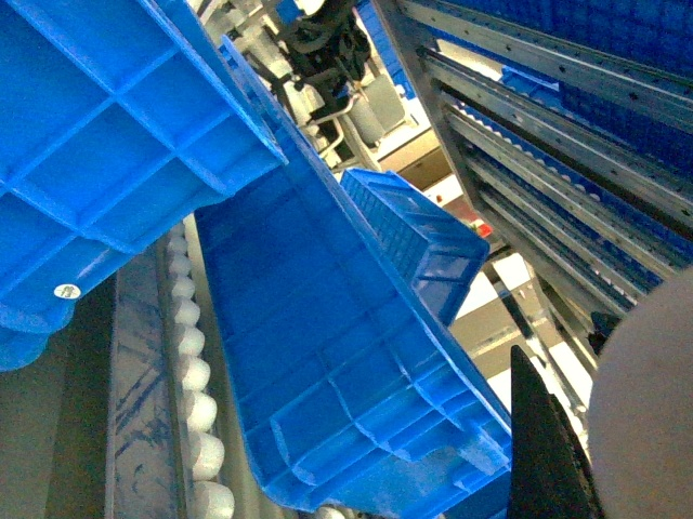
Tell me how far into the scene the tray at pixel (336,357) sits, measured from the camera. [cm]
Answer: 30.5
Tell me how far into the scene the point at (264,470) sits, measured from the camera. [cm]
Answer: 28.7
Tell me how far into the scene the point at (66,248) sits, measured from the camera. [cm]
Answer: 17.9
